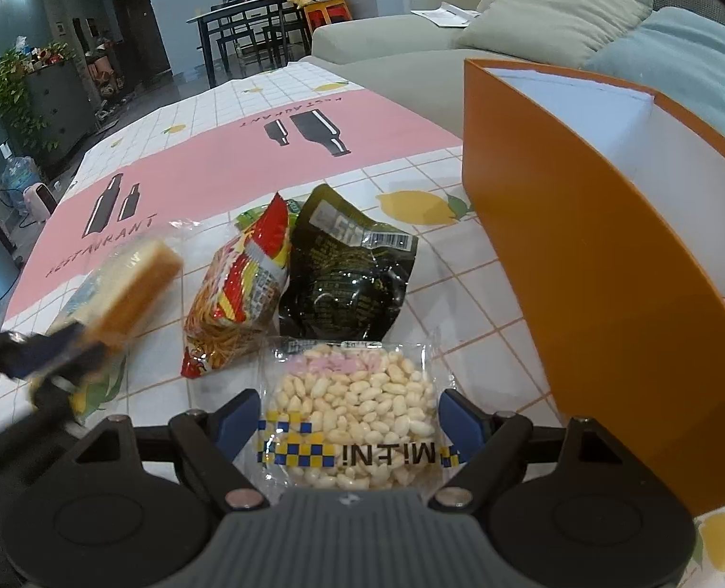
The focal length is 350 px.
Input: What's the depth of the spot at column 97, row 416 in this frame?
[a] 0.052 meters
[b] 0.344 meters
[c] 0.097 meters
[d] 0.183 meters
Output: d
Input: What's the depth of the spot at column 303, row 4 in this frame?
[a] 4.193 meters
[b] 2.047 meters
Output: b
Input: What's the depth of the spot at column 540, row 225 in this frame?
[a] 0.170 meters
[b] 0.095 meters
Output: a
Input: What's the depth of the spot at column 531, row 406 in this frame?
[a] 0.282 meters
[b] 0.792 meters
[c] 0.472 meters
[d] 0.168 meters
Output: d
